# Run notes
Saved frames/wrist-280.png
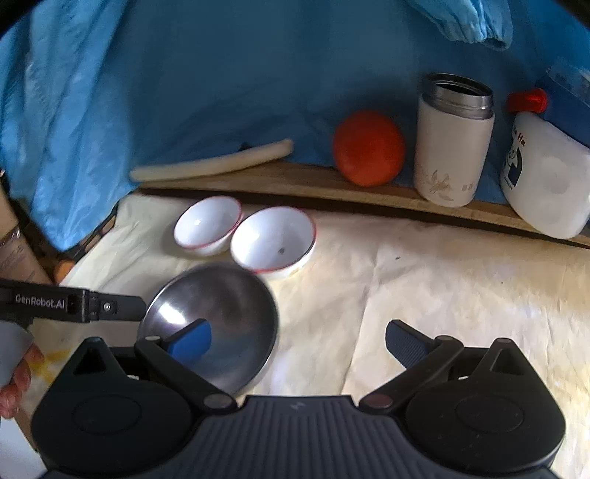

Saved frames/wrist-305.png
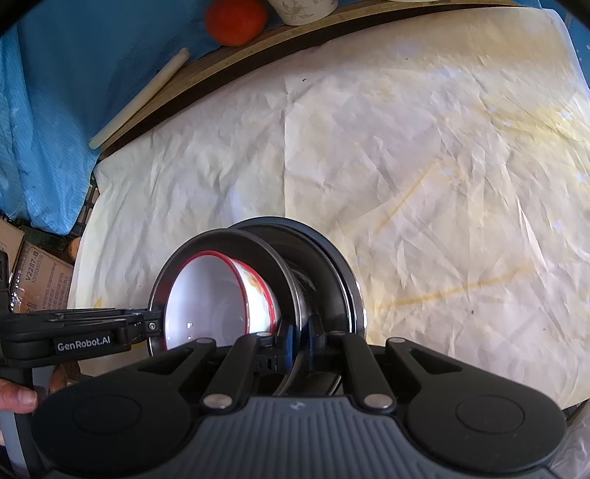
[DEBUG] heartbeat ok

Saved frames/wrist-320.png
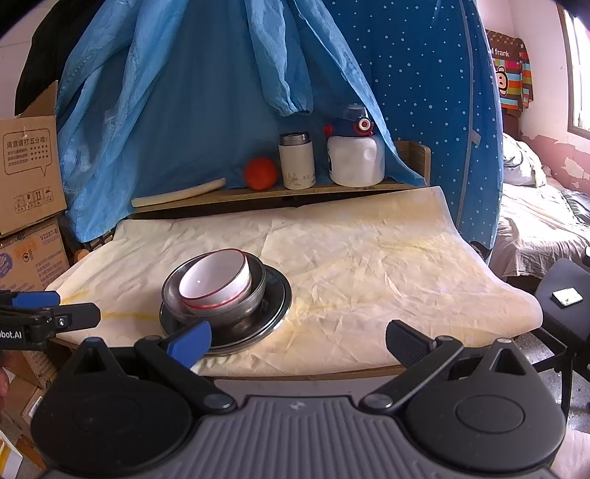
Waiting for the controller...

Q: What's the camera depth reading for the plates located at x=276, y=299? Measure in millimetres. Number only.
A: 316
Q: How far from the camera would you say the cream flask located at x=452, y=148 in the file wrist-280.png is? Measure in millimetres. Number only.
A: 182
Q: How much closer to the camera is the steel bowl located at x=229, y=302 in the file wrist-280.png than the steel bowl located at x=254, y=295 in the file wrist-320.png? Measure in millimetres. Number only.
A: 64
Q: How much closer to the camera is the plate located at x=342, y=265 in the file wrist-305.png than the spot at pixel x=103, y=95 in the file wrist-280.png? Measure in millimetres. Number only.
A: 55
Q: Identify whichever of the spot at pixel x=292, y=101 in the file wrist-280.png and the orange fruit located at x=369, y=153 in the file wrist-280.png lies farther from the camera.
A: spot at pixel x=292, y=101 in the file wrist-280.png
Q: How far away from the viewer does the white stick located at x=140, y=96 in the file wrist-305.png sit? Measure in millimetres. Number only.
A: 296
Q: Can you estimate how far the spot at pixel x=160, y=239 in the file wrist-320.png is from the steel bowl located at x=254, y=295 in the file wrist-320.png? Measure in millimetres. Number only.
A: 385
